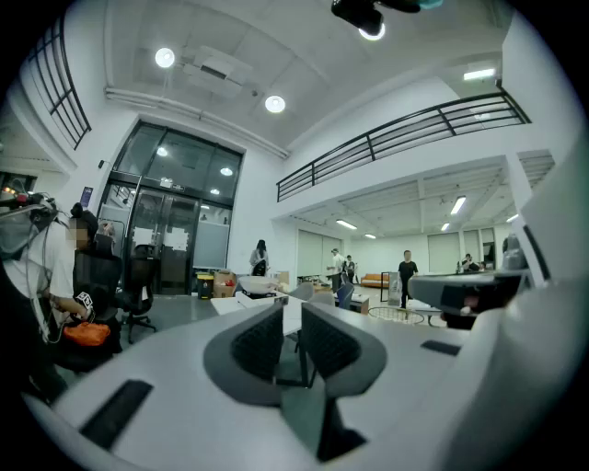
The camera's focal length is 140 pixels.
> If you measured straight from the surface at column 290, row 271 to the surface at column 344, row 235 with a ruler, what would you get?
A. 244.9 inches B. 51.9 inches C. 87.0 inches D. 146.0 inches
D.
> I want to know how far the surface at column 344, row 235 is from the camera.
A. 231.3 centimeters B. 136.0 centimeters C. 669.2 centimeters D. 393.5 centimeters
C.
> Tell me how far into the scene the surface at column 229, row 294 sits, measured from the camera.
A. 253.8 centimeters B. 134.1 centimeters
A.
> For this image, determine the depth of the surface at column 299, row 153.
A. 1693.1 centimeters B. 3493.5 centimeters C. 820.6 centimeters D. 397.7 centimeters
D.
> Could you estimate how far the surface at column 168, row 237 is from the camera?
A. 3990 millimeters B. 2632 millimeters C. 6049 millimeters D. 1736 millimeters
B.
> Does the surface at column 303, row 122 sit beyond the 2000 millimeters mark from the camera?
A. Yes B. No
A.
